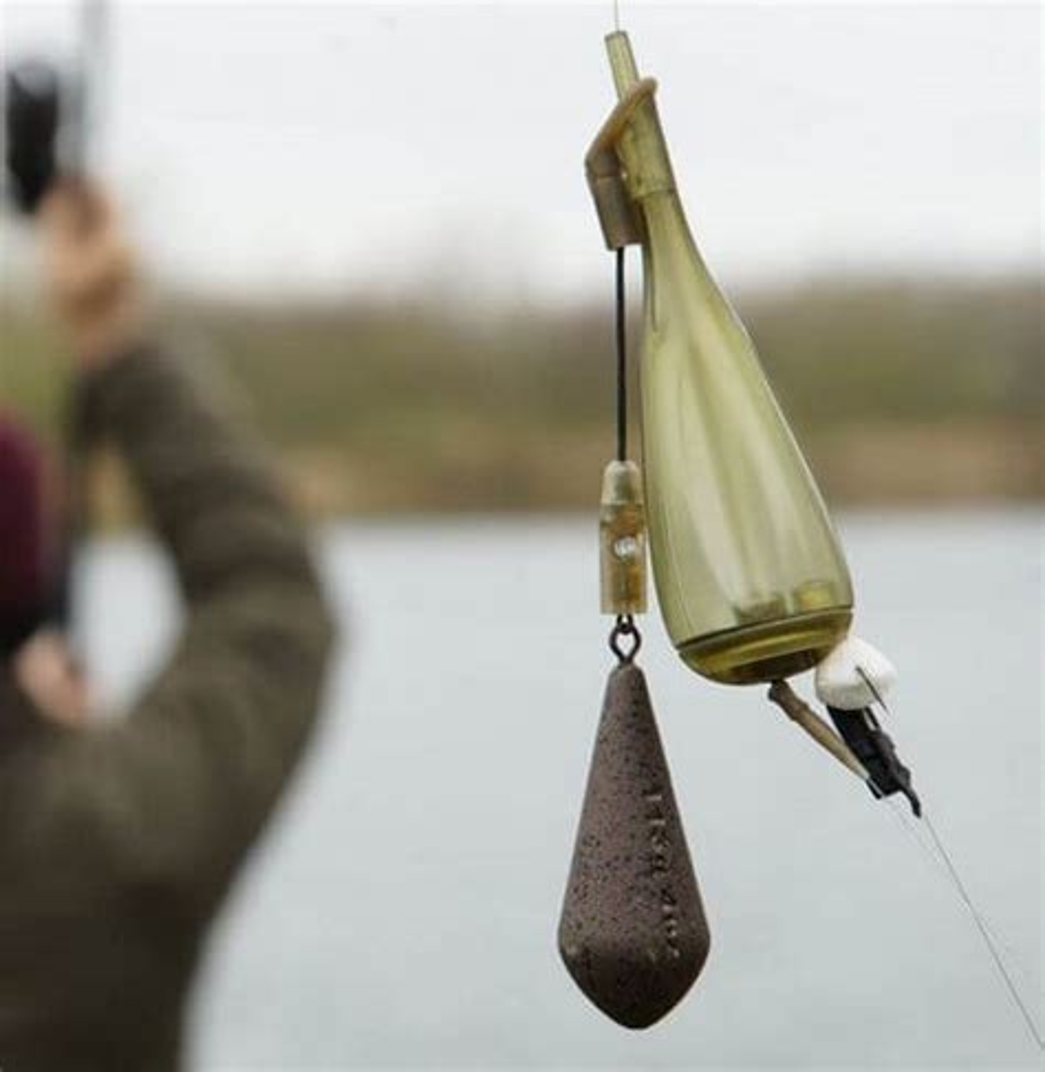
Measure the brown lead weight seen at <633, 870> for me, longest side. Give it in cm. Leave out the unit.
6.3
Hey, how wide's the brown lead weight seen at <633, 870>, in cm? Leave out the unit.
2.1
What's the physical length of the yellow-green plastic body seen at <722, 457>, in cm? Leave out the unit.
11.1
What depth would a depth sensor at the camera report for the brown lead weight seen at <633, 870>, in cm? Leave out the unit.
66.7
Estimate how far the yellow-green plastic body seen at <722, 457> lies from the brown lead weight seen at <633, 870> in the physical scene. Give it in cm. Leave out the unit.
7.9
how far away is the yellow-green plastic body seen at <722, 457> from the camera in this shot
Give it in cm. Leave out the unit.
63.5
